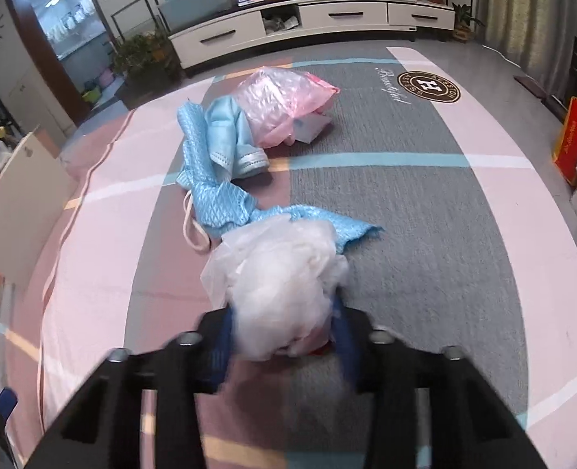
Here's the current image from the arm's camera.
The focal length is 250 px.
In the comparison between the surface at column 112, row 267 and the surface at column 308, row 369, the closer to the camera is the surface at column 308, row 369.
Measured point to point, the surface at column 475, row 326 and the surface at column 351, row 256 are 9.3 centimeters apart.
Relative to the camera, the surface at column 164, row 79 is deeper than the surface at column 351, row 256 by 104.9 centimeters.
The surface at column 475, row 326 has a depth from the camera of 11.2 centimeters.
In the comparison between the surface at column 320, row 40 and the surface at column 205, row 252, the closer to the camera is the surface at column 205, row 252.
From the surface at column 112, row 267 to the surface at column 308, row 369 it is 18.2 centimeters.
